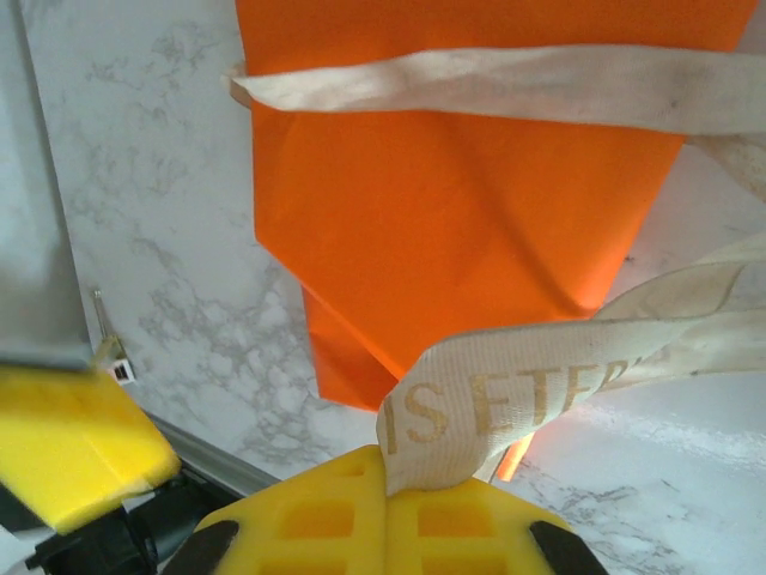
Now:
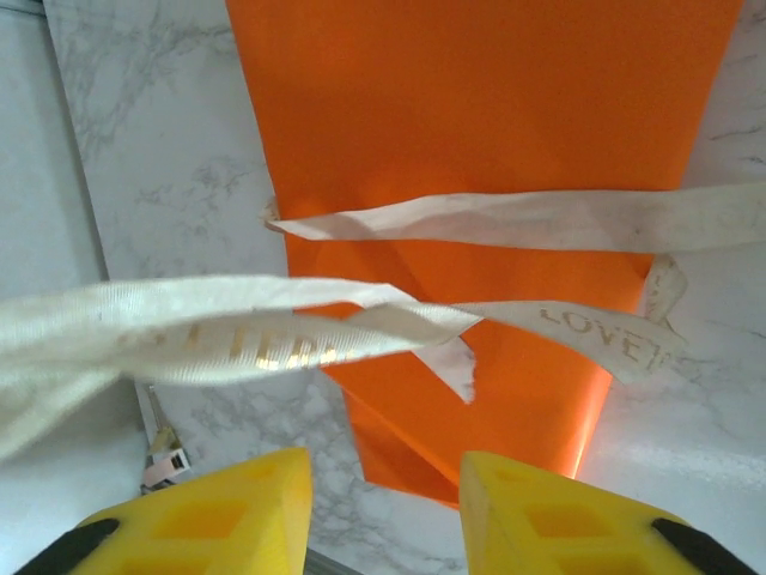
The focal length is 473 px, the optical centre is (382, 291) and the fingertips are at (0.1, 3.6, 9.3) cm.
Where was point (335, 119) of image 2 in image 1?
out of view
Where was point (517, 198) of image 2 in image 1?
[533, 55]
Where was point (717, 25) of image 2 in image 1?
out of view
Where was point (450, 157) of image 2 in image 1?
[458, 4]
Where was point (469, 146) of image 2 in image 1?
out of view
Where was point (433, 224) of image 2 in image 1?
[430, 91]
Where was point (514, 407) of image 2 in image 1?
[494, 316]
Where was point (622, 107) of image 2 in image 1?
out of view
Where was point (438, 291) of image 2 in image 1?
[427, 178]
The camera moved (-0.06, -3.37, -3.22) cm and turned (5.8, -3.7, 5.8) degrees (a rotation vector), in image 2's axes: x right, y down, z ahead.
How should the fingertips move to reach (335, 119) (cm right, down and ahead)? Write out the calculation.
In image 1: out of view, so can't triangulate
Estimated depth ≈ 26.5 cm
Right of the camera = (x − centre x) × depth / focal length = (335 − 382) × 26.5 / 473 = -2.6 cm
Down from the camera = (y − centre y) × depth / focal length = (119 − 291) × 26.5 / 473 = -9.6 cm
Offset = (right, down, depth) − fingertips = (-2.6, -9.6, 26.5) − (0.1, 3.6, 9.3) = (-2.7, -13.2, 17.2) cm
Between the fingers? no
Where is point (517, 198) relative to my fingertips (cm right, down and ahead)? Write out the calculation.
In image 1: (533, 55)
Lens distortion: small
Corrected for the turn = (533, 55) rotated by (-5.8, 3.7, -5.8) degrees = (538, 93)
Disparity in y = 93 − 198 = -105 px
Pixels from centre = 93 − 291 = -198 px
Depth = (focal length × move down − pixels from centre × move ahead) / disparity = (473 × (-3.37) − (-198) × (-3.22)) / (-105) = (-1594.01 − 637.56) / (-105) = -2231.57 / (-105) = 21.3 cm
Right of the camera = (x − centre x) × depth / focal length = (517 − 382) × 21.3 / 473 = 6.1 cm
Down from the camera = (y − centre y) × depth / focal length = (198 − 291) × 21.3 / 473 = -4.2 cm
Offset = (right, down, depth) − fingertips = (6.1, -4.2, 21.3) − (0.1, 3.6, 9.3) = (6.0, -7.8, 12.0) cm
Between the fingers? no
